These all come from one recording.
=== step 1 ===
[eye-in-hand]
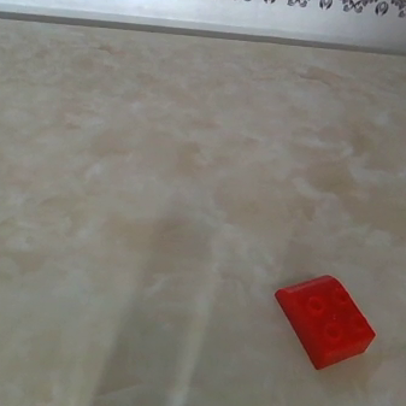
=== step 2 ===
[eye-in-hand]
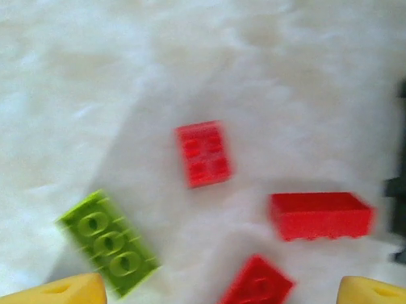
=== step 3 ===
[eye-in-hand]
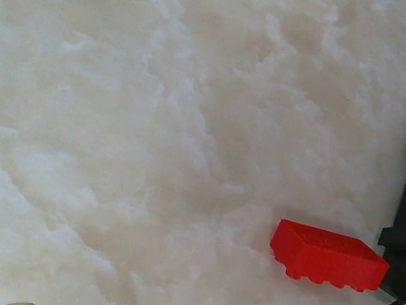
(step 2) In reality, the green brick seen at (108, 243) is 0.032 meters wide.
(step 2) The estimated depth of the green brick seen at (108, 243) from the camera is 0.200 meters.
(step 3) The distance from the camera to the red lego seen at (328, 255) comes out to 0.213 meters.
